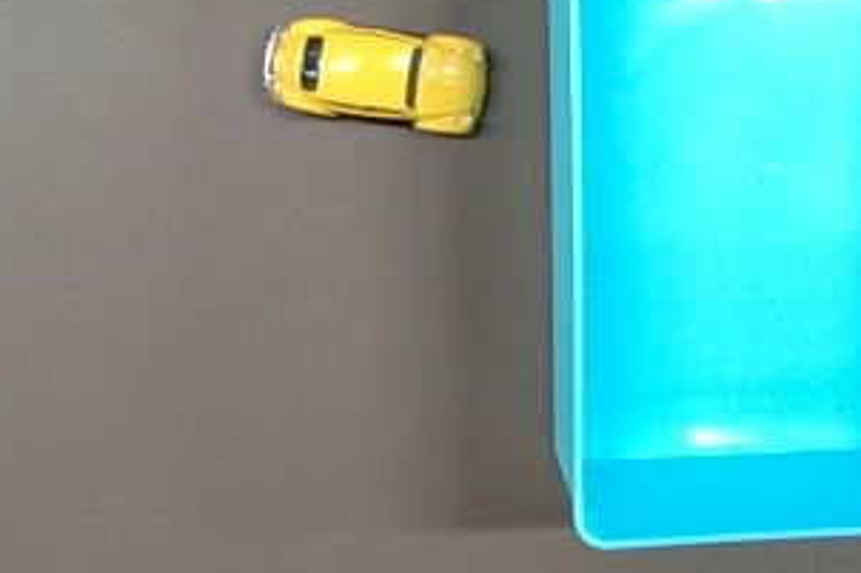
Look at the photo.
Query: right or left: where does the turquoise bin @ (x=853, y=7) have to go to get to the yellow beetle car?
Result: Left.
Query: Does the yellow beetle car stay within the width that fits between gripper fingers opened to 7 cm? Yes or no?
Result: Yes.
